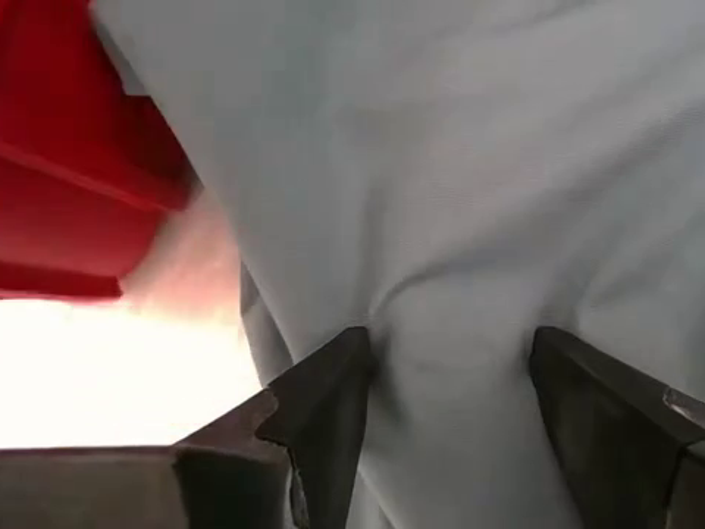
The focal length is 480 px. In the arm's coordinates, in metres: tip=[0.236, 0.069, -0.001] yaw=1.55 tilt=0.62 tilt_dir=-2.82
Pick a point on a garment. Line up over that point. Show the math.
Garment: pixel (495, 168)
Spot straight below the gripper: (450, 352)
Error right in the image: about 0.012 m
Error up in the image: about 0.044 m
Image right, in the arm's axes = (cos(yaw), sin(yaw)) = (cos(1.55), sin(1.55)) = (0.021, 1.000)
Image up, in the arm's axes = (-sin(yaw), cos(yaw)) = (-1.000, 0.021)
Move = error right * image right + error up * image up = 0.012 * (0.021, 1.000) + 0.044 * (-1.000, 0.021) = (-0.044, 0.013) m
New position = tip + move = (0.236, 0.069) + (-0.044, 0.013) = (0.192, 0.082) m
Distance to move = sqrt((-0.044)^2 + 0.013^2) = 0.046 m
Lined up already (within 0.02 m)? 0.046 >= 0.02, so no
